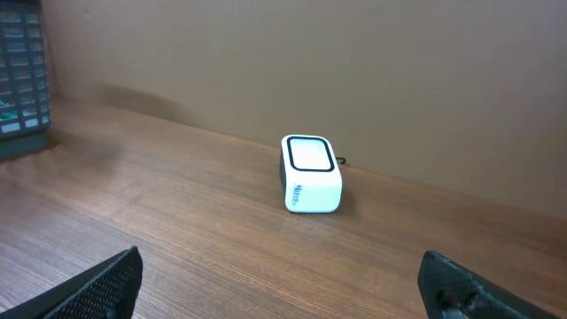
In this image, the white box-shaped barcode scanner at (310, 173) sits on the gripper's right.
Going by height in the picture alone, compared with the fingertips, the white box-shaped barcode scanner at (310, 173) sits higher.
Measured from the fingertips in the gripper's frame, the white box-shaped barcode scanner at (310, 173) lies 1.7 inches to the right, 5.3 inches down and 12.9 inches forward.
